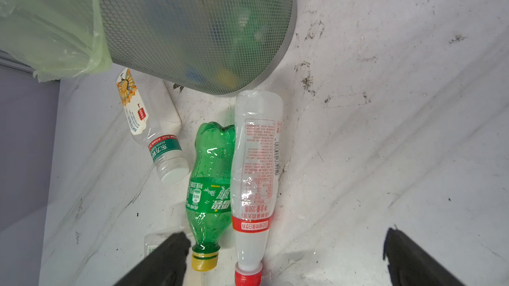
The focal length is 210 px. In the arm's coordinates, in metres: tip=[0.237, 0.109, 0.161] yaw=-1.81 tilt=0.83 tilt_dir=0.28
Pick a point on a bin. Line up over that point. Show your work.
Bin: pixel (188, 4)
Spot straight below the gripper: (353, 206)
Error right in the image ≈ -0.094 m
Error up in the image ≈ 0.156 m
Image right, in the arm's axes = (cos(yaw), sin(yaw)) = (cos(-1.81), sin(-1.81)) = (-0.237, -0.972)
Image up, in the arm's axes = (-sin(yaw), cos(yaw)) = (0.972, -0.237)
Move = error right * image right + error up * image up = -0.094 * (-0.237, -0.972) + 0.156 * (0.972, -0.237) = (0.174, 0.054) m
New position = tip + move = (0.237, 0.109) + (0.174, 0.054) = (0.411, 0.163) m
Distance to move = sqrt(0.174^2 + 0.054^2) = 0.182 m
Lined up before moving (within 0.02 m)? 0.182 >= 0.02, so no
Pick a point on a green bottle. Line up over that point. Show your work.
Green bottle: pixel (211, 180)
Spot straight below the gripper: (353, 206)
Error right in the image ≈ -0.148 m
Error up in the image ≈ 0.023 m
Image right, in the arm's axes = (cos(yaw), sin(yaw)) = (cos(-1.81), sin(-1.81)) = (-0.237, -0.972)
Image up, in the arm's axes = (-sin(yaw), cos(yaw)) = (0.972, -0.237)
Move = error right * image right + error up * image up = -0.148 * (-0.237, -0.972) + 0.023 * (0.972, -0.237) = (0.057, 0.138) m
New position = tip + move = (0.237, 0.109) + (0.057, 0.138) = (0.294, 0.247) m
Distance to move = sqrt(0.057^2 + 0.138^2) = 0.149 m
Lined up before moving (within 0.02 m)? 0.149 >= 0.02, so no
